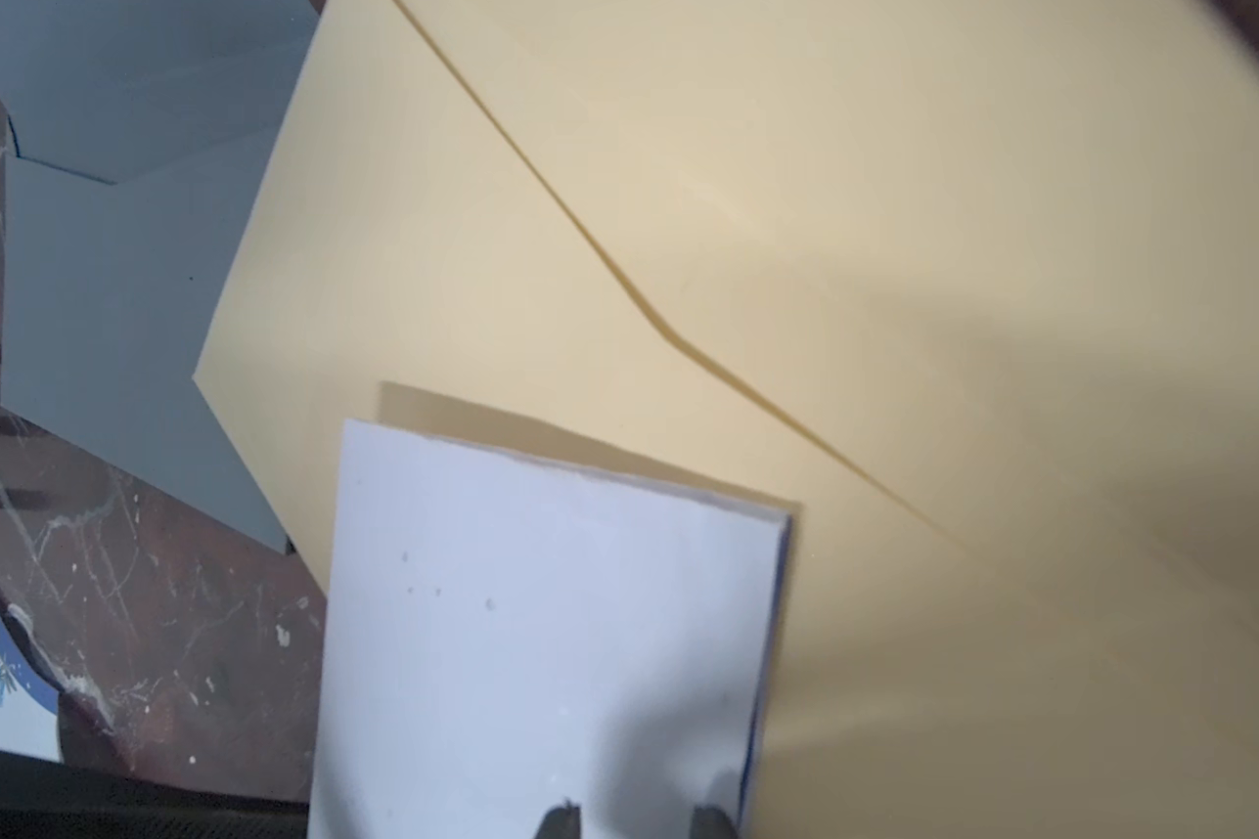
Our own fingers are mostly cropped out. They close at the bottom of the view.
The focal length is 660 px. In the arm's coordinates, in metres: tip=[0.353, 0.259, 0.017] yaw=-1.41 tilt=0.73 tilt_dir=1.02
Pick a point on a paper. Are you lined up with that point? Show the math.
Paper: pixel (524, 632)
Spot straight below the gripper: (642, 830)
Gap right in the picture ≈ -0.020 m
Gap up in the picture ≈ 0.025 m
Picture right, in the arm's axes = (cos(yaw), sin(yaw)) = (cos(-1.41), sin(-1.41)) = (0.160, -0.987)
Picture up, in the arm's axes = (-sin(yaw), cos(yaw)) = (0.987, 0.160)
Move = gap right × picture right + gap up × picture up = -0.020 × (0.160, -0.987) + 0.025 × (0.987, 0.160) = (0.021, 0.024) m
Goal = tip + move = (0.353, 0.259) + (0.021, 0.024) = (0.374, 0.283) m
Length of the move = √(0.021² + 0.024²) = 0.032 m
Lined up (within 0.02 m)? 0.032 ≥ 0.02, so no
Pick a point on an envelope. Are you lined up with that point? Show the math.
Envelope: pixel (829, 225)
Spot straight below the gripper: (642, 830)
Gap right in the picture ≈ 0.025 m
Gap up in the picture ≈ 0.079 m
Picture right, in the arm's axes = (cos(yaw), sin(yaw)) = (cos(-1.41), sin(-1.41)) = (0.160, -0.987)
Picture up, in the arm's axes = (-sin(yaw), cos(yaw)) = (0.987, 0.160)
Move = gap right × picture right + gap up × picture up = 0.025 × (0.160, -0.987) + 0.079 × (0.987, 0.160) = (0.082, -0.012) m
Goal = tip + move = (0.353, 0.259) + (0.082, -0.012) = (0.435, 0.247) m
Length of the move = √(0.082² + (-0.012)²) = 0.083 m
Lined up (within 0.02 m)? 0.083 ≥ 0.02, so no
